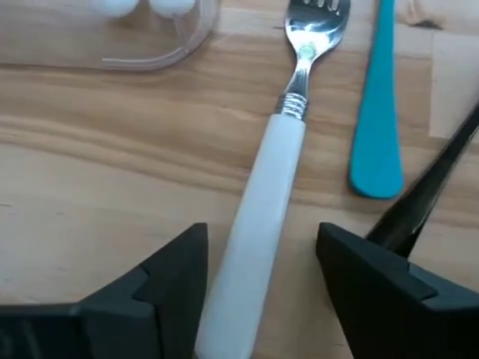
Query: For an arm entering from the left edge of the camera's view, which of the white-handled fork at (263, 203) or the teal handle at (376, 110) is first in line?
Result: the white-handled fork
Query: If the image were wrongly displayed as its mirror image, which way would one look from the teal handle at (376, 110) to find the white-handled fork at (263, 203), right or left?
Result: right
